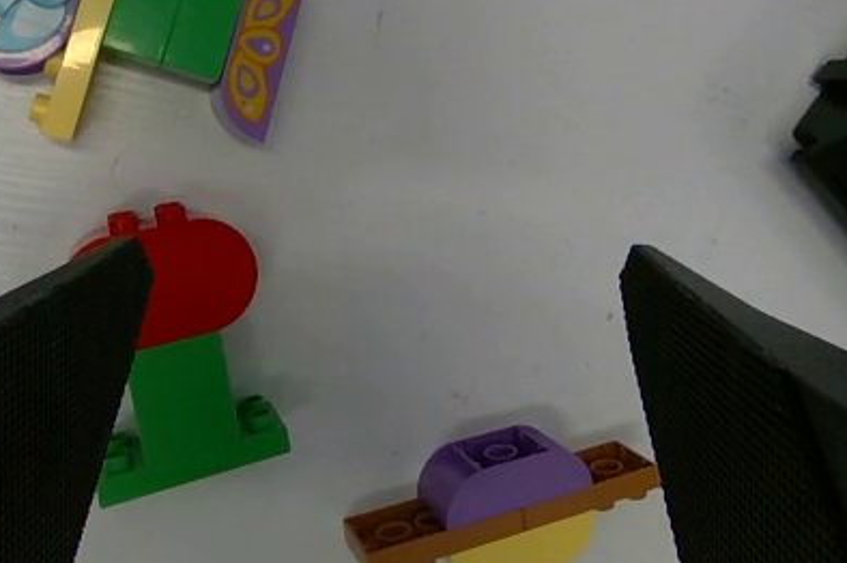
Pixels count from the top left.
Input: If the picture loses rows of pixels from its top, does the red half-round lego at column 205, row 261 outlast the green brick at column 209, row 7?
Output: yes
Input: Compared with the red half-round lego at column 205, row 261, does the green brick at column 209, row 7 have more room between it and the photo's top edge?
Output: no
